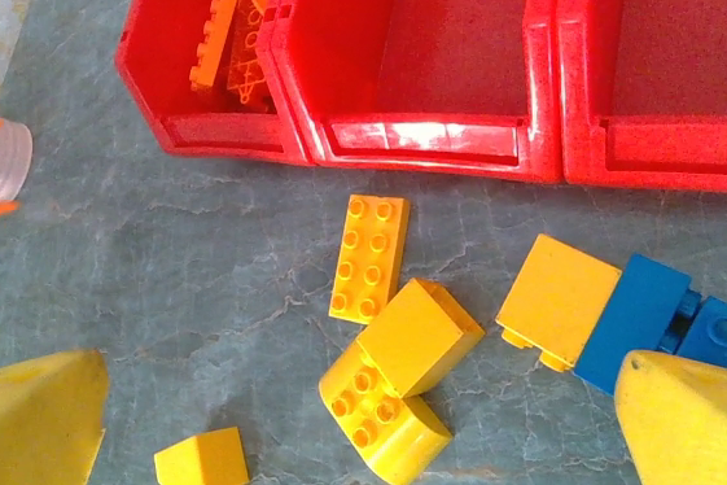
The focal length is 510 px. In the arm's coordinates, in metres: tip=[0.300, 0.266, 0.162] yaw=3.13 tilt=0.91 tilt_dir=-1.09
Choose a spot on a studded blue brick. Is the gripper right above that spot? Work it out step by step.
Studded blue brick: pixel (651, 296)
Where the gripper would land: (543, 362)
Gap right in the image ≈ 0.045 m
Gap up in the image ≈ 0.023 m
Image right, in the arm's axes = (cos(yaw), sin(yaw)) = (cos(3.13), sin(3.13)) = (-1.000, 0.012)
Image up, in the arm's axes = (-sin(yaw), cos(yaw)) = (-0.012, -1.000)
Move = gap right * image right + gap up * image up = 0.045 * (-1.000, 0.012) + 0.023 * (-0.012, -1.000) = (-0.045, -0.022) m
New position = tip + move = (0.300, 0.266) + (-0.045, -0.022) = (0.255, 0.244) m
Length of the move = sqrt((-0.045)^2 + (-0.022)^2) = 0.050 m
Lined up (within 0.02 m)? 0.050 >= 0.02, so no
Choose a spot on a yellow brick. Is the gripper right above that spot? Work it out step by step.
Yellow brick: pixel (561, 289)
Where the gripper would land: (543, 362)
Gap right in the image ≈ 0.017 m
Gap up in the image ≈ 0.026 m
Image right, in the arm's axes = (cos(yaw), sin(yaw)) = (cos(3.13), sin(3.13)) = (-1.000, 0.012)
Image up, in the arm's axes = (-sin(yaw), cos(yaw)) = (-0.012, -1.000)
Move = gap right * image right + gap up * image up = 0.017 * (-1.000, 0.012) + 0.026 * (-0.012, -1.000) = (-0.017, -0.026) m
New position = tip + move = (0.300, 0.266) + (-0.017, -0.026) = (0.283, 0.240) m
Length of the move = sqrt((-0.017)^2 + (-0.026)^2) = 0.031 m
Lined up (within 0.02 m)? 0.031 >= 0.02, so no
